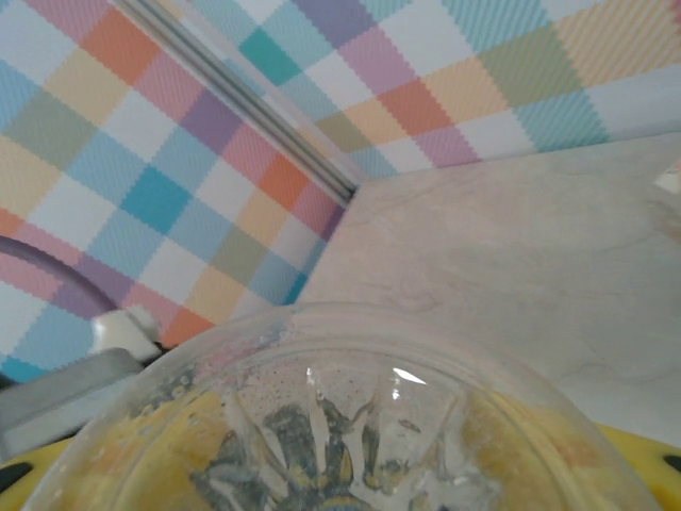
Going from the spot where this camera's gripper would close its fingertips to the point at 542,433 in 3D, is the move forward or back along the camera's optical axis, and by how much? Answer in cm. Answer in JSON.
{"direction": "back", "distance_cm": 2.2}

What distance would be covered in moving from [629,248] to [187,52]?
27.31 inches

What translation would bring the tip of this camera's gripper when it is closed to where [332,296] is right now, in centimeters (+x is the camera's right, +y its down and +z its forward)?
(-0.7, 3.2, 61.6)

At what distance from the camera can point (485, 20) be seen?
17.10 inches

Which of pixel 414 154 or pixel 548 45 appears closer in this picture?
pixel 548 45

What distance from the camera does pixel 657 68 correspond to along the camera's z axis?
1.297 feet

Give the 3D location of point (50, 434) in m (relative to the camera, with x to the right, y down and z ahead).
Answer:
(-0.073, 0.046, 0.106)

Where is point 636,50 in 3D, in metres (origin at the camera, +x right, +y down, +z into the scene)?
(0.283, -0.194, 0.390)

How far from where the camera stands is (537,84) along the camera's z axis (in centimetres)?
47.1

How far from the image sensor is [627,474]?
0.190ft

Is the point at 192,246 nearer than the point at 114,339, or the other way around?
the point at 114,339

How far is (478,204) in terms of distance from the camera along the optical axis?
0.58m

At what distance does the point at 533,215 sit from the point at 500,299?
0.383 ft

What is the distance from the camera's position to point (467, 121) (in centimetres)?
57.5

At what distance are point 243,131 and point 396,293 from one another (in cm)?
42.6

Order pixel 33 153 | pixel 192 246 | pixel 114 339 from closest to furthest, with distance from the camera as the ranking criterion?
pixel 114 339
pixel 33 153
pixel 192 246

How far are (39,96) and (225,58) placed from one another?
0.932 ft

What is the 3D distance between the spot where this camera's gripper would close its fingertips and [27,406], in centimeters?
8.1

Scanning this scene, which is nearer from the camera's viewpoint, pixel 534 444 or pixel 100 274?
pixel 534 444

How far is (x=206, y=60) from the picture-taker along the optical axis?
712mm

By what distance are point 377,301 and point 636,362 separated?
33.5 cm

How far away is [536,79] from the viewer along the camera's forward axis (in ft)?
1.53

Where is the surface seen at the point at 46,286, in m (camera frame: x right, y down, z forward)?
(-0.422, 0.044, 0.604)

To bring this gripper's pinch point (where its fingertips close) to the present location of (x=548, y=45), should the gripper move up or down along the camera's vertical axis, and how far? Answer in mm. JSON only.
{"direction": "up", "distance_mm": 253}

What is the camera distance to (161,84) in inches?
27.19

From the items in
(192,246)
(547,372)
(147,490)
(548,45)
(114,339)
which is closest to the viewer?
(147,490)

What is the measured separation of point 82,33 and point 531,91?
64.1 centimetres
